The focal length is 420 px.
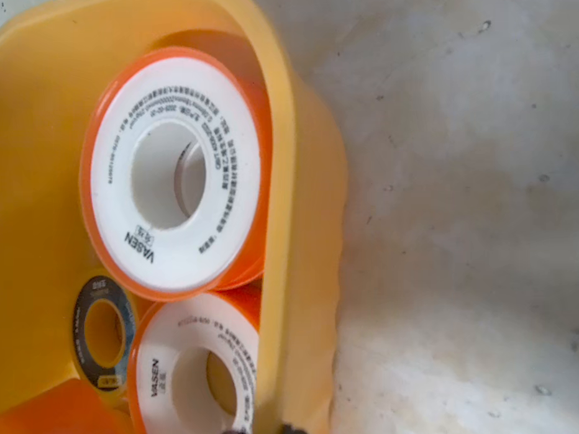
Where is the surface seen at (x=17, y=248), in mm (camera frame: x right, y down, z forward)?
(-120, 13, 172)

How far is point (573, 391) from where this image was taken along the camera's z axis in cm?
12.3

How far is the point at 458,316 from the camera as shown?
13.6 centimetres

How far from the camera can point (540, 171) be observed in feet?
0.42

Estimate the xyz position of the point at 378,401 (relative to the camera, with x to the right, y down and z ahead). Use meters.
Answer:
(0.029, 0.058, 0.146)

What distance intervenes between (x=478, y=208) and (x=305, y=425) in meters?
0.08

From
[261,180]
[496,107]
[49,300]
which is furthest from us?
[49,300]

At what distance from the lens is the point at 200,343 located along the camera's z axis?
0.13m

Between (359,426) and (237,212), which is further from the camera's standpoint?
(359,426)

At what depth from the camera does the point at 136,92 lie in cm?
13.1

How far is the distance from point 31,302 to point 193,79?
0.422 ft

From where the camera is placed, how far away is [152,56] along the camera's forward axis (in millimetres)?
127

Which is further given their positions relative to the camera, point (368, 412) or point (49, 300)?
point (49, 300)

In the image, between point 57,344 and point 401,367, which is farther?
point 57,344

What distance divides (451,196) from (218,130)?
7.6 cm

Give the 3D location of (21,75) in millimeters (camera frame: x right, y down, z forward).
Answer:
(-105, -52, 152)

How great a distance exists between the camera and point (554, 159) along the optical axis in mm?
127

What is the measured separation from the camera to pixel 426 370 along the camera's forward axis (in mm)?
140

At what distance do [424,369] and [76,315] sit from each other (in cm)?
15.0

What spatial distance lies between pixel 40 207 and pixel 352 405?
0.501 feet

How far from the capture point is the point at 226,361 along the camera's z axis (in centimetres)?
13.0

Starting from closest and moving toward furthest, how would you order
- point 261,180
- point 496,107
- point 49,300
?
point 261,180
point 496,107
point 49,300
